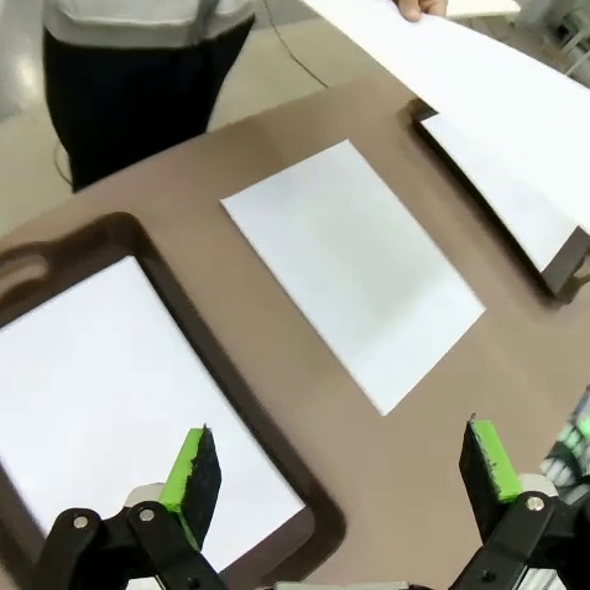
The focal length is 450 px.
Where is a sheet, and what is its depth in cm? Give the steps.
Pixel: (363, 271)
Edge pixels: (285, 171), (435, 363)
Size in pixels = sqrt((435 - 285)**2 + (363 - 171)**2) = 244 px
True size ~ 29.2 cm
Distance from the camera = focal length * true size / size in pixels = 450 * 29.2 / 244 = 53.9 cm
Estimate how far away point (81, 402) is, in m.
0.352
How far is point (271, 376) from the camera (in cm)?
43.4
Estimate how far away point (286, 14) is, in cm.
202.4
